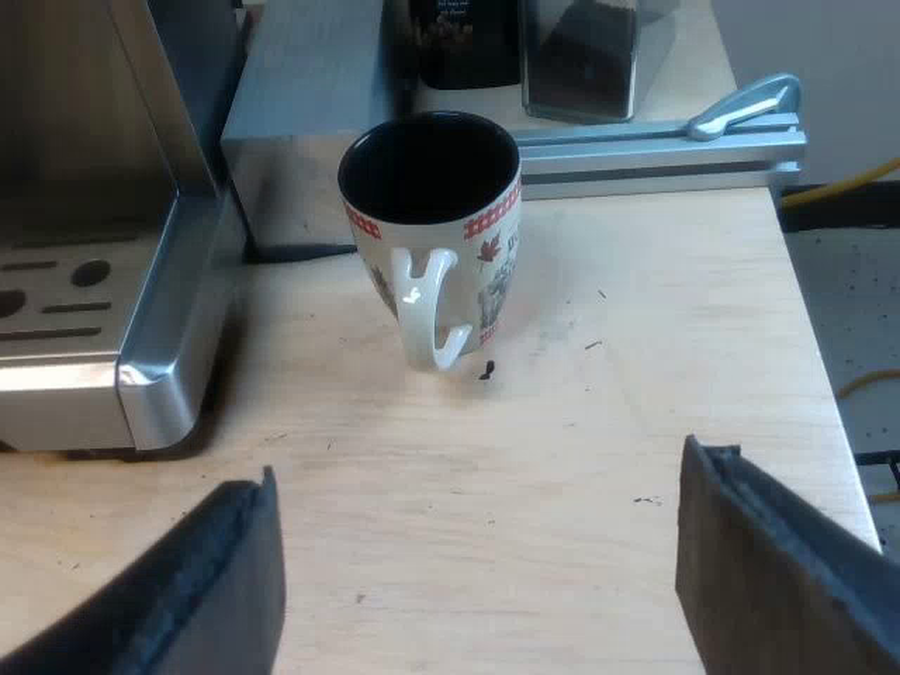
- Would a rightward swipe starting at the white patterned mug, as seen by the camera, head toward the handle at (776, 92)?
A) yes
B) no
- A
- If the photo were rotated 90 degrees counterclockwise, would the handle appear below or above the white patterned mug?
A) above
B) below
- A
